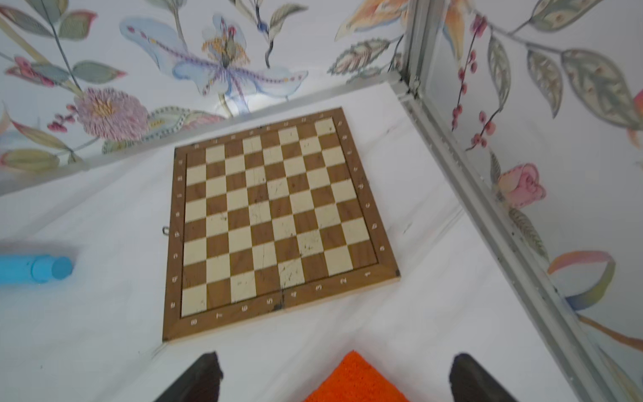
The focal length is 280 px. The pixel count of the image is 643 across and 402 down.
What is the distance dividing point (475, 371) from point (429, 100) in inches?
17.82

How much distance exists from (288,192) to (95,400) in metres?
0.263

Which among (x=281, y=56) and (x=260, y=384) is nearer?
(x=260, y=384)

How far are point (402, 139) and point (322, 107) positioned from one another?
5.14 inches

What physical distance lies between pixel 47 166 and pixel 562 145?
677mm

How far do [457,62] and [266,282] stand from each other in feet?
1.221

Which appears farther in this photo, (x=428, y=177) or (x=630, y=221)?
(x=428, y=177)

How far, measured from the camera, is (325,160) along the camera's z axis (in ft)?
1.188

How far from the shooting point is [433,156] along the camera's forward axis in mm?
370

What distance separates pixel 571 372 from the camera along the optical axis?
252 millimetres

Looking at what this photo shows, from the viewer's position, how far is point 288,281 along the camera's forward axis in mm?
289

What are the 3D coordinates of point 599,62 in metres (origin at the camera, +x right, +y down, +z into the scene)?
(0.229, -0.105, 0.226)

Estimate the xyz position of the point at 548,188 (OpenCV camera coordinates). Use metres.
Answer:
(0.245, -0.013, 0.294)

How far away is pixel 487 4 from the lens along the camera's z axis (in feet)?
1.060

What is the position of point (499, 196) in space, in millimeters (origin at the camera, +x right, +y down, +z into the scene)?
(238, -5, 368)

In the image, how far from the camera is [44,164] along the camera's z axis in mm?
446

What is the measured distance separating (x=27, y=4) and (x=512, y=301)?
57.8cm

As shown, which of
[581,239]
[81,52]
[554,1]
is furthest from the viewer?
[81,52]

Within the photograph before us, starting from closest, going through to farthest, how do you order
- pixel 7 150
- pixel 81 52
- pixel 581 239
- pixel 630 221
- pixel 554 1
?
pixel 630 221 < pixel 554 1 < pixel 581 239 < pixel 81 52 < pixel 7 150

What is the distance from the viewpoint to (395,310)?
0.908ft

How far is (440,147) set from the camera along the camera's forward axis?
40.0cm

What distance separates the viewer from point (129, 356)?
0.284 meters

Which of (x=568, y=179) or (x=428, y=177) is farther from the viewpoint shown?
(x=428, y=177)
